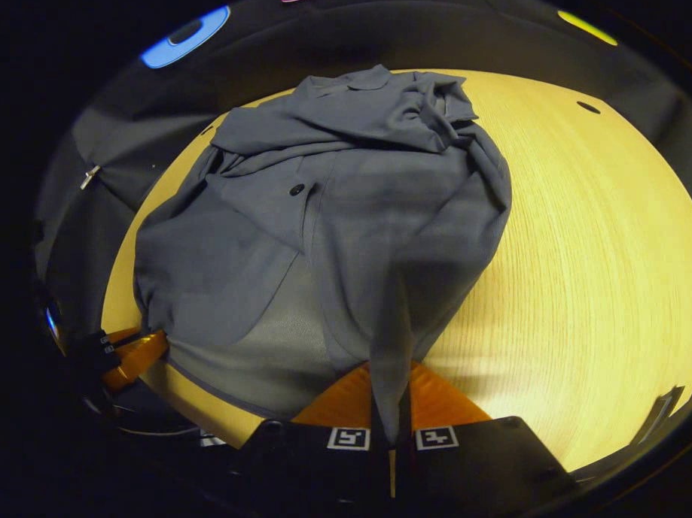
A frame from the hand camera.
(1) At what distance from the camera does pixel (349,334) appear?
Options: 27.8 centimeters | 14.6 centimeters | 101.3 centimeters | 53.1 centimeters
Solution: 14.6 centimeters
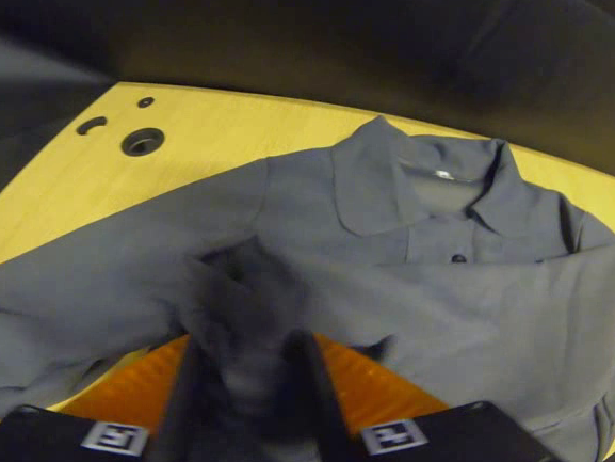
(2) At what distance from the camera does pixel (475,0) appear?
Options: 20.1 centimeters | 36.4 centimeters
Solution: 20.1 centimeters
